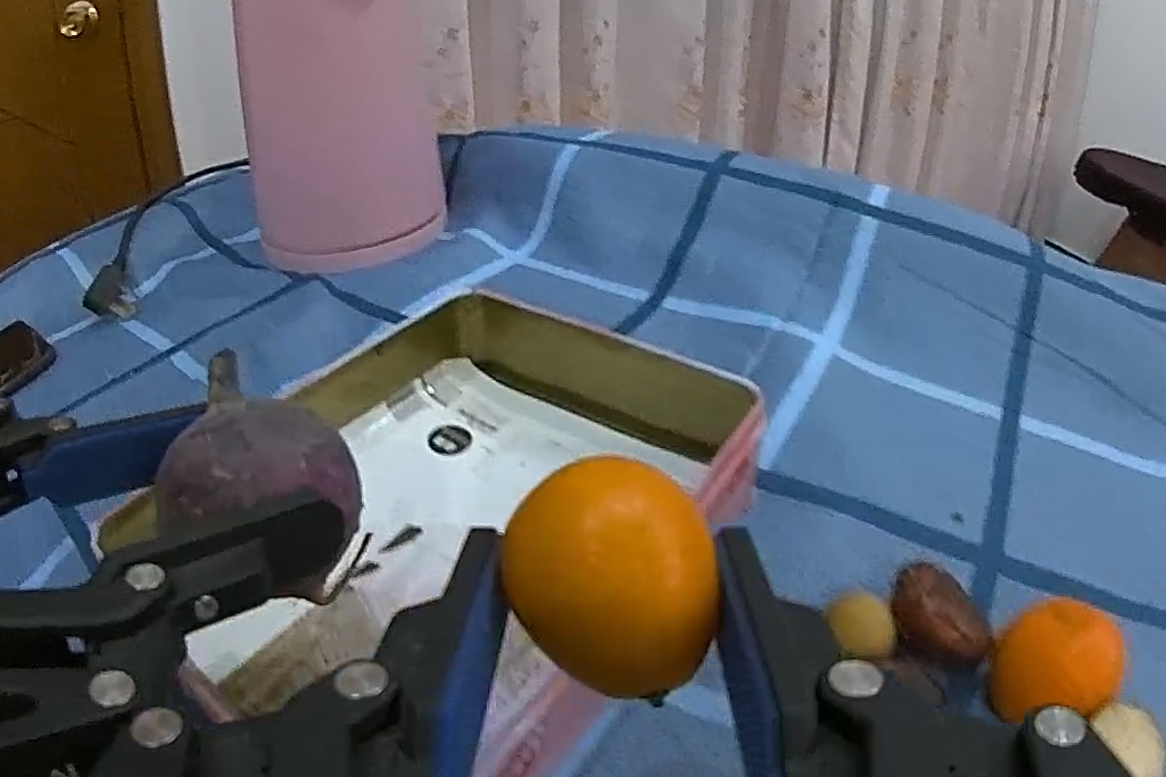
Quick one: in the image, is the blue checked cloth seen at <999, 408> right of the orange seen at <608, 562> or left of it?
right
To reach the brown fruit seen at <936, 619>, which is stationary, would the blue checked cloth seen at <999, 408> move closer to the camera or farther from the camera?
closer
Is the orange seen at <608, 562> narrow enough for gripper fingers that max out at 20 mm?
no
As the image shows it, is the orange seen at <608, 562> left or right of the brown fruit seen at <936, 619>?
left
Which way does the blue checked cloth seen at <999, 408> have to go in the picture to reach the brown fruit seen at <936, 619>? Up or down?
down
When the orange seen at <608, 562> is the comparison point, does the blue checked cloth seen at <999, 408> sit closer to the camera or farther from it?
farther
